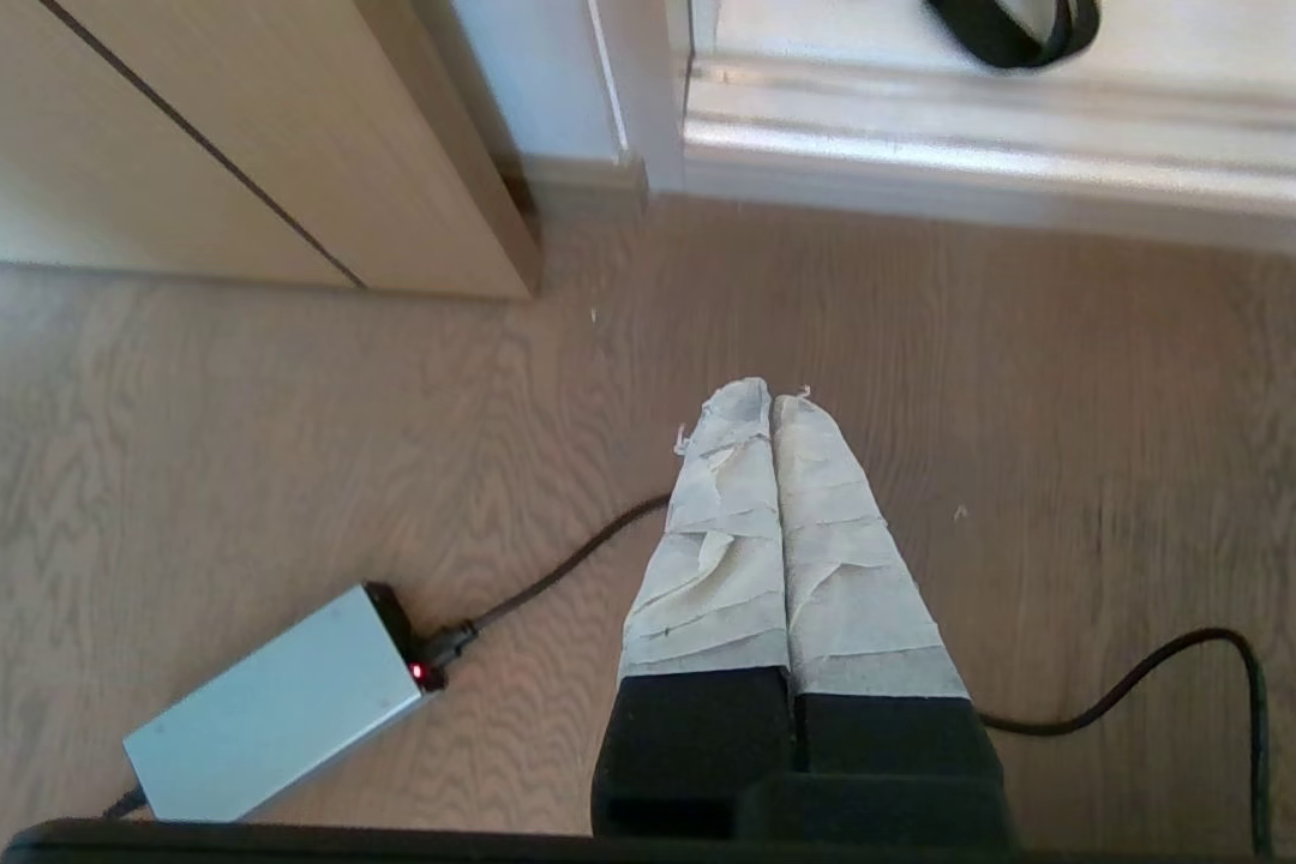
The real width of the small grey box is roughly 105 mm.
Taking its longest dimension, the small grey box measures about 227 mm.
